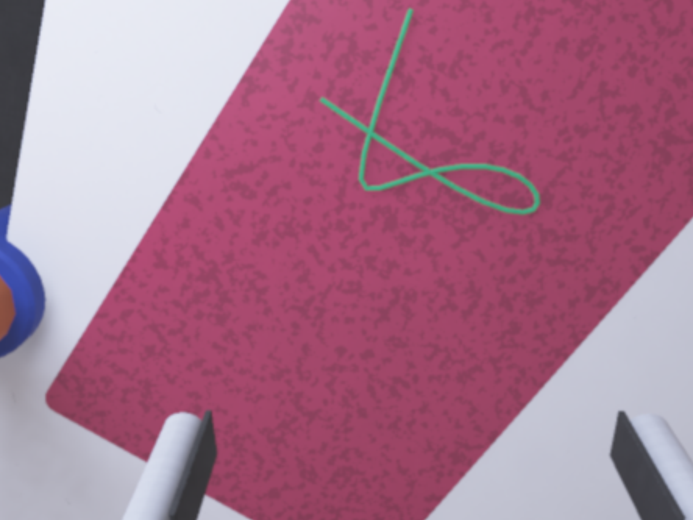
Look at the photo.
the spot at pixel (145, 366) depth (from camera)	478 millimetres
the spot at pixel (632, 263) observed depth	466 millimetres
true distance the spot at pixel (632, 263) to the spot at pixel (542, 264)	64 millimetres
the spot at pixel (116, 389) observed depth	483 millimetres
